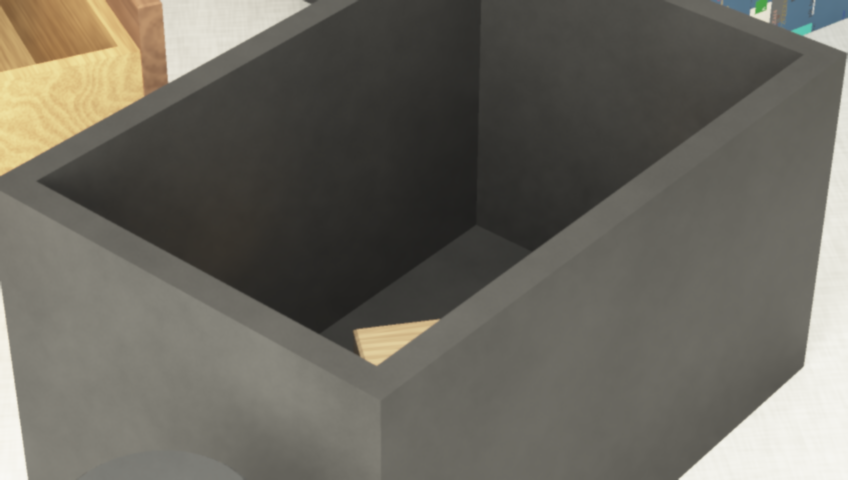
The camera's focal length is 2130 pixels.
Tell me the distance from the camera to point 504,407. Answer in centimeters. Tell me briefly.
About 78.2 centimeters from the camera.
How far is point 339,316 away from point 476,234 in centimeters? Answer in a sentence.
It comes to 9.8 centimeters.
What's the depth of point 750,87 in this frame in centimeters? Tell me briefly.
92.5 centimeters from the camera.
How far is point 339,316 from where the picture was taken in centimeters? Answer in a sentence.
Point 339,316 sits about 102.0 centimeters away.
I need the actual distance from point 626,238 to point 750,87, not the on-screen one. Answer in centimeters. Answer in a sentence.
I get 15.1 centimeters.
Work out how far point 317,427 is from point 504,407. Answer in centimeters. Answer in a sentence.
The distance is about 7.7 centimeters.
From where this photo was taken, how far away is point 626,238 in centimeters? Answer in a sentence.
The depth is 80.6 centimeters.
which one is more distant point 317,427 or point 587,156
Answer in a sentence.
Point 587,156 is further away.
